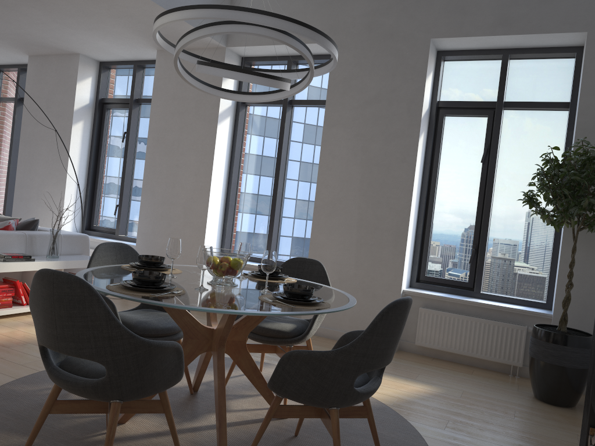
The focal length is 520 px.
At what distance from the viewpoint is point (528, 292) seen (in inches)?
191

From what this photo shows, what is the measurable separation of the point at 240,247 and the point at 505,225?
298cm

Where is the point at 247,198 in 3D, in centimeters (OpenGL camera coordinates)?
(-60, 30, -620)

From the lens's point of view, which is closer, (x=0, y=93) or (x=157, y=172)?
(x=157, y=172)

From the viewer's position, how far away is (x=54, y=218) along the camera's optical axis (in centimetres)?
691

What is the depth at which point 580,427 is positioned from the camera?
11.3ft

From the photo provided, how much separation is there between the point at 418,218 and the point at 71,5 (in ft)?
13.3

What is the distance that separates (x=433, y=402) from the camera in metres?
3.62

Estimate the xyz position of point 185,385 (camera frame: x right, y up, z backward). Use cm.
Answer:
(-74, -106, -337)

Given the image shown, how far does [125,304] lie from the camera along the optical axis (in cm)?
574

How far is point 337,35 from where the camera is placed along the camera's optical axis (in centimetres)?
527

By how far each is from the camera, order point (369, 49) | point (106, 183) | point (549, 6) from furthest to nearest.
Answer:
point (106, 183)
point (369, 49)
point (549, 6)

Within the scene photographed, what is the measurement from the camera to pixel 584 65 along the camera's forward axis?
14.2 ft

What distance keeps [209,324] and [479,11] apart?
374 cm

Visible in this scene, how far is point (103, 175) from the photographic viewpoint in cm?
720

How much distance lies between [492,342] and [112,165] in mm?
5325

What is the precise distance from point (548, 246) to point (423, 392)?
6.62ft

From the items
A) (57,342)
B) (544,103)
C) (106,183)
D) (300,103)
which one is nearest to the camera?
(57,342)

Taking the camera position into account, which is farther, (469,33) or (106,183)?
(106,183)

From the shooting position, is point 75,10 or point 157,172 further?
point 157,172

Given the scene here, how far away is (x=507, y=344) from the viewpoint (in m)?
4.54

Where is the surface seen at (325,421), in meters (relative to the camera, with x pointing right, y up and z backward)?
(0.13, -0.92, -2.37)

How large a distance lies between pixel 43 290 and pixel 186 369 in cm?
144
